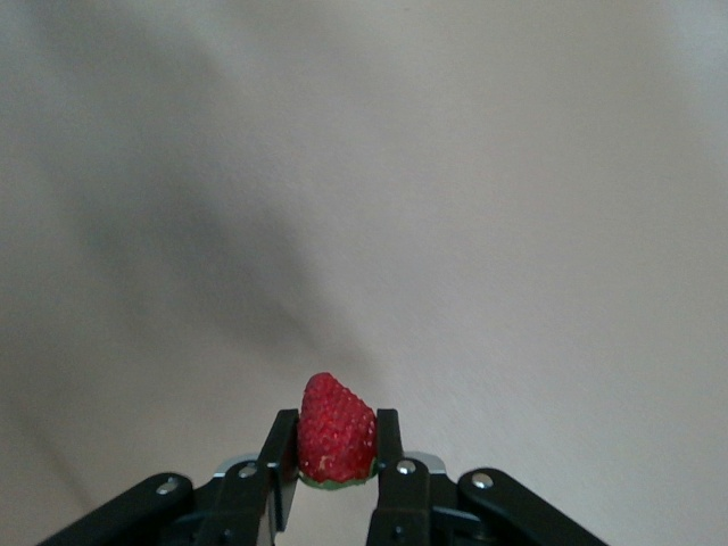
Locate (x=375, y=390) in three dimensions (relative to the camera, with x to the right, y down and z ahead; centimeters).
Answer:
(0.5, 6.1, 23.3)

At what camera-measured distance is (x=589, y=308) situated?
0.800 feet

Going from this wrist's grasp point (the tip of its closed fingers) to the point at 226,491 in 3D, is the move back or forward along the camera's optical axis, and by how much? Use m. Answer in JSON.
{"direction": "back", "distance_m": 0.055}

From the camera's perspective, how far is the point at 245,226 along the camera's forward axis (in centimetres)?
24.1

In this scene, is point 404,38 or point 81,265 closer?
point 81,265

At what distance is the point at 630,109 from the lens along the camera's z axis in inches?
10.26

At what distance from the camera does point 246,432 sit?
0.744ft

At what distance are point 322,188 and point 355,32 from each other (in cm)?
9.8

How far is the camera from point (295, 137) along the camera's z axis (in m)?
0.250

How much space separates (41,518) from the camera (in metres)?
0.215

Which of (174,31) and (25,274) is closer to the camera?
(25,274)

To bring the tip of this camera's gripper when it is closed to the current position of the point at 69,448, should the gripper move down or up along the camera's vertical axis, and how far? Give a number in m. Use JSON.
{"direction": "down", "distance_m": 0.028}

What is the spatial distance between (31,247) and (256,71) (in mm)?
156

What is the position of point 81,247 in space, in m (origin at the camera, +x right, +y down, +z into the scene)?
(-0.153, -0.015, 0.235)

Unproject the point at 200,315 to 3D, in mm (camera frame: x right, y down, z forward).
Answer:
(-88, 22, 233)

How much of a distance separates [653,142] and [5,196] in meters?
0.368

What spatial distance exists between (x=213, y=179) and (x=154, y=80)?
69 mm

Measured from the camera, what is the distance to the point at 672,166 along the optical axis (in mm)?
257

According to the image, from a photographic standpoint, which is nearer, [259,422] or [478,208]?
[259,422]

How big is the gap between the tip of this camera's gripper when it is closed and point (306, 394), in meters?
0.023

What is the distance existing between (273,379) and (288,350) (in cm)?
1.7

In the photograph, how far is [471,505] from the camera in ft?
0.341

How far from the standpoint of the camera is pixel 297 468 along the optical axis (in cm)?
14.7

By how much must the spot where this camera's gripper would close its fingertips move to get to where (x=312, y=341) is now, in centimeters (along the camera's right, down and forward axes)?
(-1.8, -2.4, 7.1)

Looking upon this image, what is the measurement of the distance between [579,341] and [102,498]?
26.1 centimetres
